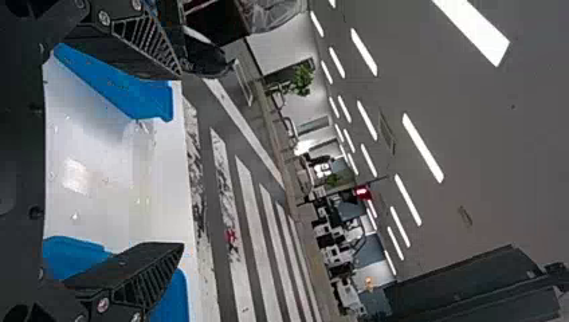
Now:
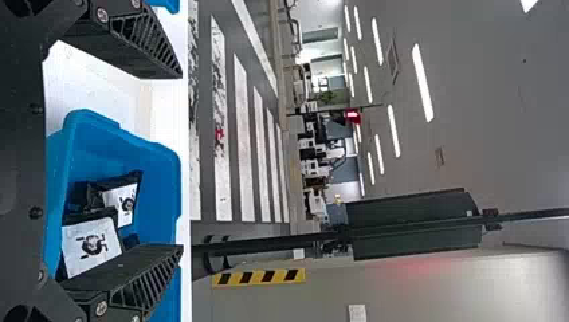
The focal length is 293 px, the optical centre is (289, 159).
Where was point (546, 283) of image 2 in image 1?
out of view
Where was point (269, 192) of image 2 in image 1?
[294, 292]
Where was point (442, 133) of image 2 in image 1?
[457, 191]
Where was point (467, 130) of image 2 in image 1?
[484, 183]
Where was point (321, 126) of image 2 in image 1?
[333, 209]
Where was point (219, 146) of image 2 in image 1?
[233, 251]
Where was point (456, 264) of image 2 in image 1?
out of view
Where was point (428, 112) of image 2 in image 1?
[437, 173]
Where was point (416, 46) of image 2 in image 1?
[405, 115]
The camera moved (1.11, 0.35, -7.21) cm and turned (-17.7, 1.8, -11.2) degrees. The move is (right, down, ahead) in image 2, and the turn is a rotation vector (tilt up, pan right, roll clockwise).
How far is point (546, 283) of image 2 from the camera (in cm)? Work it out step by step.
Same point in image 1: out of view, so can't triangulate
Depth by eye ≈ 203.4 cm
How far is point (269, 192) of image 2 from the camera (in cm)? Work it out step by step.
Same point in image 1: (294, 292)
Lens distortion: small
Corrected for the turn = (294, 292) rotated by (17.7, -1.8, 11.2) degrees = (269, 192)
Shift in x = 269 - 269 = 0 px, too small to triangulate
Depth by eye ≈ 497.7 cm
